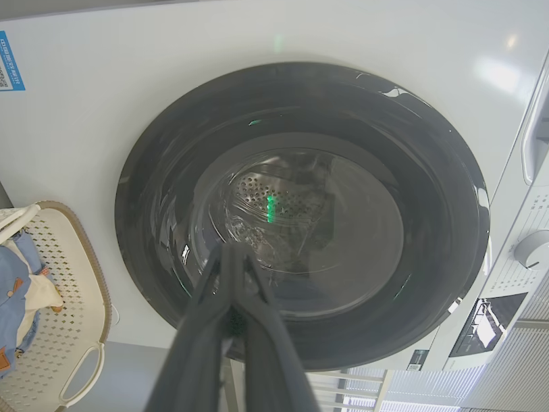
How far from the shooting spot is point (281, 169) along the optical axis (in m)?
0.45

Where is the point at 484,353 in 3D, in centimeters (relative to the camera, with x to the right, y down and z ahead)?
(33.2, 23.4, 57.3)

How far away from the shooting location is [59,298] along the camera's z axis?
1.743 ft

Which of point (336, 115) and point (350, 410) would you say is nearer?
point (336, 115)

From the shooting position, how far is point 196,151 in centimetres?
38.1

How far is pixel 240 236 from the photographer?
1.717ft

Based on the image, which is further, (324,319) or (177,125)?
(324,319)

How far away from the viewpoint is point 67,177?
442mm

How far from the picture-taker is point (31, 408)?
435 mm

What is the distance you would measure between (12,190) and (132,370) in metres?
0.66

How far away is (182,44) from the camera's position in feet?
1.11

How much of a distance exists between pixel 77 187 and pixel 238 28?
311 mm

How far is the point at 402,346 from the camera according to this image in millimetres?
508

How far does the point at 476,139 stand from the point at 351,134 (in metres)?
0.13

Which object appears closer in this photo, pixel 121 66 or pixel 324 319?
pixel 121 66

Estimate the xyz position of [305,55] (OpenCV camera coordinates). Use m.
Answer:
(0.031, -0.150, 0.335)

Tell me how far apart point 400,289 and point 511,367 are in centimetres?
192.7
